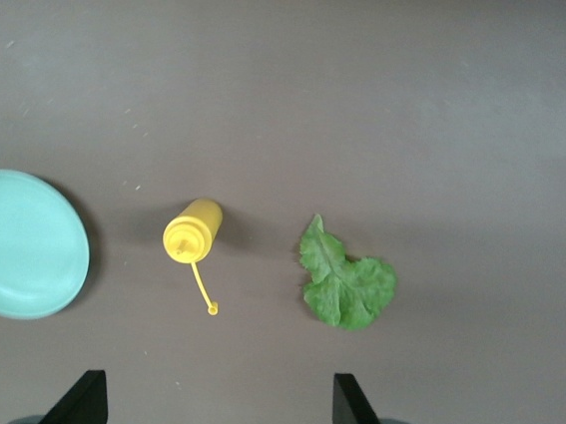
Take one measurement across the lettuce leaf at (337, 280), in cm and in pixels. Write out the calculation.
Actual size: about 13.9 cm
Edges: (300, 253), (380, 310)
Apparent size = sqrt((380 - 300)^2 + (310 - 253)^2) = 98 px
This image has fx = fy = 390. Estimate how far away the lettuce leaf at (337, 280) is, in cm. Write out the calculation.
Distance = focal length * actual size / apparent size = 390 * 13.9 / 98 = 55.3 cm
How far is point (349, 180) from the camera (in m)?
0.494
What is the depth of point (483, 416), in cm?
58.3
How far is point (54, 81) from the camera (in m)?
0.470
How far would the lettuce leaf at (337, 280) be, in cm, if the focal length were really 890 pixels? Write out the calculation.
Distance = focal length * actual size / apparent size = 890 * 13.9 / 98 = 126.2 cm
